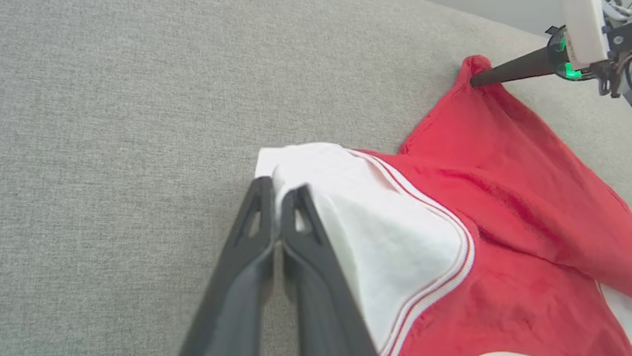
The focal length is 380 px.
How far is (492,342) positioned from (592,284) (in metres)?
0.135

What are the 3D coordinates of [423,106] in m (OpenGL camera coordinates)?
(0.097, 0.067, -0.362)

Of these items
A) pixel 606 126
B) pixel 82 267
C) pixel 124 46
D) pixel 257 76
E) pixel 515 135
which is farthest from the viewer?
pixel 606 126

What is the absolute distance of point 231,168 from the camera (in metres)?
0.243

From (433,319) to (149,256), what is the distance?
0.603ft

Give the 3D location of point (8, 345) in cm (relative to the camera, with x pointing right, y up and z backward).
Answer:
(-14.1, -7.8, -15.7)

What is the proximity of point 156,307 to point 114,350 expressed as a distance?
1.10 inches

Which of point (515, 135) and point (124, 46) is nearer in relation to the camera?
point (124, 46)

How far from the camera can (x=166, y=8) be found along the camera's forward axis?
0.921ft

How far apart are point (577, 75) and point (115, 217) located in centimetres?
37.4

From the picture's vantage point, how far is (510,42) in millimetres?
547

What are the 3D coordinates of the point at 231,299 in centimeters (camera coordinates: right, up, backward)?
(-1.5, -2.1, -6.6)

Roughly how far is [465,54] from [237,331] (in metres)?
0.466

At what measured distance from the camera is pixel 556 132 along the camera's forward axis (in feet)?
1.496

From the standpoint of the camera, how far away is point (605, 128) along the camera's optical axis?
0.535 meters

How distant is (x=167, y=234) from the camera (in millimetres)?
209

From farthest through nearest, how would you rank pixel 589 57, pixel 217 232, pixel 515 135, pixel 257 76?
1. pixel 515 135
2. pixel 589 57
3. pixel 257 76
4. pixel 217 232

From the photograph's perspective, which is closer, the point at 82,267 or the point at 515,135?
the point at 82,267

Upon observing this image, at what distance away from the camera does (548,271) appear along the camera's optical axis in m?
0.336

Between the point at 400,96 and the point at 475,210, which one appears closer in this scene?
the point at 475,210

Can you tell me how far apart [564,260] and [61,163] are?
0.386 meters

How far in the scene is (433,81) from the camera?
39.1 cm

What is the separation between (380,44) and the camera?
0.383 meters
